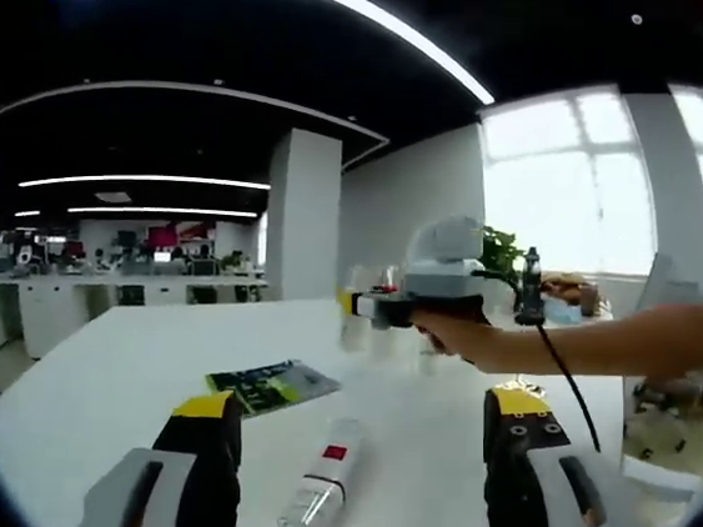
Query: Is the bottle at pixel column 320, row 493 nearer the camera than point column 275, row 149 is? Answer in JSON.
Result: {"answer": true}
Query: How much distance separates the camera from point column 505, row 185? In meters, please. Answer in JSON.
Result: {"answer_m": 2.115}
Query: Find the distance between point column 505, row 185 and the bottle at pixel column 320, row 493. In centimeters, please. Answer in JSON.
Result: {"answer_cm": 263.0}
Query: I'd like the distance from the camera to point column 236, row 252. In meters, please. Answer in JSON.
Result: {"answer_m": 4.792}
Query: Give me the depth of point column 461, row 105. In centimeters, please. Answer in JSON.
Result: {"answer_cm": 242.1}
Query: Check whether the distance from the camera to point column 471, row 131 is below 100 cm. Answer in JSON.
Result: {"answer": false}
